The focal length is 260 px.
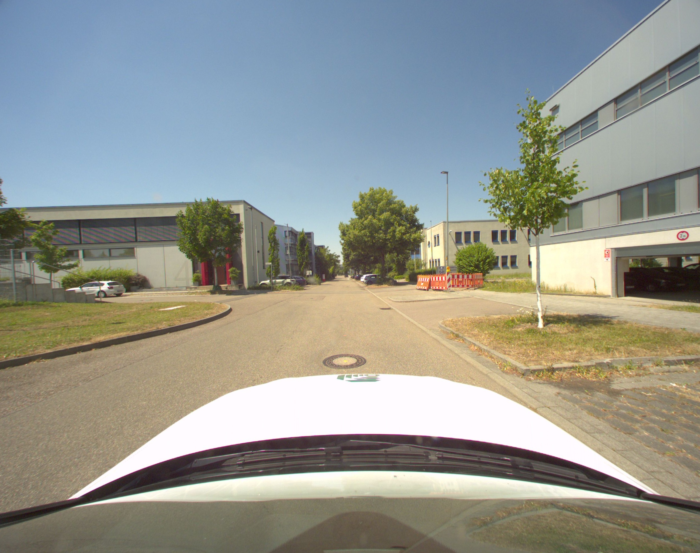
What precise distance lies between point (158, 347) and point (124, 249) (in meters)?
30.7

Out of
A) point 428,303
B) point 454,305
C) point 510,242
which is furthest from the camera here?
point 510,242

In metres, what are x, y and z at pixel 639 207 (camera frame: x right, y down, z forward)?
(14.03, -3.28, 12.92)

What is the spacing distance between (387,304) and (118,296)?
25738mm

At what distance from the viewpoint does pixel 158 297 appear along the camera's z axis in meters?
22.8

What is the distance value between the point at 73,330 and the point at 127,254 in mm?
27824

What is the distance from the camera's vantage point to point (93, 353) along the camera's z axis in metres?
5.37

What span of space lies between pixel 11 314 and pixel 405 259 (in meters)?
37.1

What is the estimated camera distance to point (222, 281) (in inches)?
1140

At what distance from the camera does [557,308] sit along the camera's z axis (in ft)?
28.9

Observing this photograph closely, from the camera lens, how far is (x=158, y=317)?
354 inches

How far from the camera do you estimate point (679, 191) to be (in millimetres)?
11294

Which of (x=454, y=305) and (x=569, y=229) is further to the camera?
(x=569, y=229)

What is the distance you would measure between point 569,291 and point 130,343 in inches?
842

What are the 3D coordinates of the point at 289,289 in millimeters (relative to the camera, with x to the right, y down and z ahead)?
(-6670, 1500, 26891)

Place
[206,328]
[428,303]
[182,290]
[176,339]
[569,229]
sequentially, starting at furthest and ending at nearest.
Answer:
1. [182,290]
2. [569,229]
3. [428,303]
4. [206,328]
5. [176,339]

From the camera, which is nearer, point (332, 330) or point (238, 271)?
point (332, 330)

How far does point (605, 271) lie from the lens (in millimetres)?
14569

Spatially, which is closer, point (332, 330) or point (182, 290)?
point (332, 330)

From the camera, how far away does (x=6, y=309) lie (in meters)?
9.20

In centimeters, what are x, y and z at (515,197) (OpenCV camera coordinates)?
(351, -167, 573)

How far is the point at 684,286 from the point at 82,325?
92.6 ft

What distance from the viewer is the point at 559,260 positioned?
17.6 m
